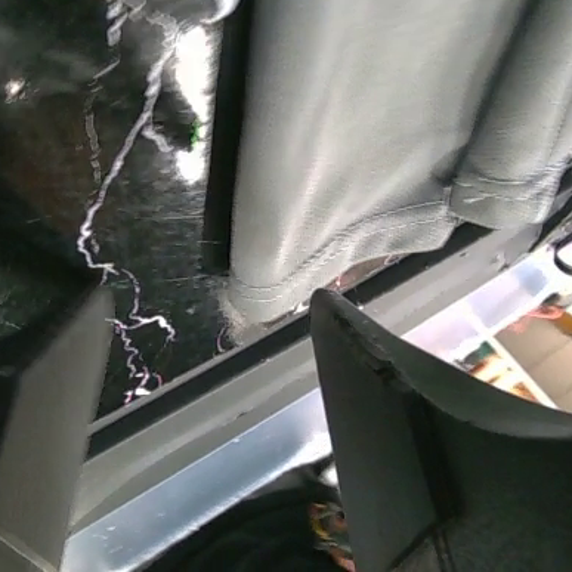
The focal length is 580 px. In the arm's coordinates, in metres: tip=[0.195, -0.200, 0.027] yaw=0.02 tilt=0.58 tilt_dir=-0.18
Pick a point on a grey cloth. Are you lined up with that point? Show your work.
Grey cloth: at (442, 39)
Going straight down, the gripper lands at: (172, 249)
Offset right in the image ≈ 0.082 m
Offset up in the image ≈ 0.037 m
Image right, in the arm's axes = (cos(yaw), sin(yaw)) = (cos(0.02), sin(0.02)) = (1.000, 0.020)
Image up, in the arm's axes = (-sin(yaw), cos(yaw)) = (-0.020, 1.000)
Move = offset right × image right + offset up × image up = 0.082 × (1.000, 0.020) + 0.037 × (-0.020, 1.000) = (0.081, 0.039) m
Target = tip + move = (0.195, -0.200) + (0.081, 0.039) = (0.276, -0.161) m
Length of the move = √(0.081² + 0.039²) = 0.090 m
Lined up (within 0.02 m)? 0.090 ≥ 0.02, so no
